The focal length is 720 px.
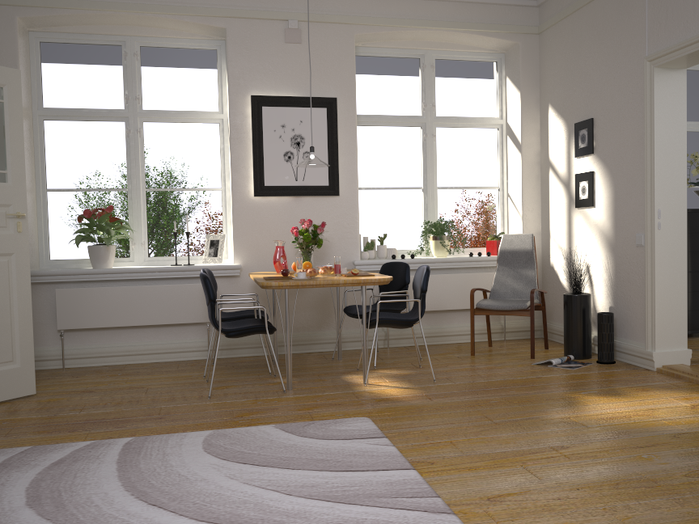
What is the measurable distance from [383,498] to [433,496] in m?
0.19

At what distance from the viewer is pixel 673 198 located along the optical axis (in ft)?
16.5

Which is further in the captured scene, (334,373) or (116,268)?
(116,268)

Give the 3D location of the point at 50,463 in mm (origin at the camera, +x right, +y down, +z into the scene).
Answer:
(-1373, 931, 3404)

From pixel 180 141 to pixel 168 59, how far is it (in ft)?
2.40

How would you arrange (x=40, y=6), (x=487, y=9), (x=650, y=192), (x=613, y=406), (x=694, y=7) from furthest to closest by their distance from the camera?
(x=487, y=9) → (x=40, y=6) → (x=650, y=192) → (x=694, y=7) → (x=613, y=406)

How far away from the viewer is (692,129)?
751 cm

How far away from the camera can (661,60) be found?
4.87m

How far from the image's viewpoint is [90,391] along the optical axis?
506 centimetres

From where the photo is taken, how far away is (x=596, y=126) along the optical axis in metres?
5.75

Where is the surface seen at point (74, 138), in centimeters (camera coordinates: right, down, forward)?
(-237, -107, 640)

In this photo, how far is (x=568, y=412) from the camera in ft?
13.0

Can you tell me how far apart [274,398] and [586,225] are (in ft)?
10.0

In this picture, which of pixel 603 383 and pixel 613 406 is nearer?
pixel 613 406

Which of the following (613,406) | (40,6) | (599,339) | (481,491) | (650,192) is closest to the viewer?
(481,491)

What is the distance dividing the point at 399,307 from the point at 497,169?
2127 mm

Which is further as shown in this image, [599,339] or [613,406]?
[599,339]

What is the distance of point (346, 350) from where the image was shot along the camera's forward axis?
254 inches

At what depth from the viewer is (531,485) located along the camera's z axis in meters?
2.86

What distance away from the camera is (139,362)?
6.14 meters

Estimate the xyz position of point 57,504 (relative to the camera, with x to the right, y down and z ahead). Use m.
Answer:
(-1.13, 0.95, 2.86)

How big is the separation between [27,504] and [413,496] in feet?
4.93

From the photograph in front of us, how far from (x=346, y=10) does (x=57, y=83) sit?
2565 mm
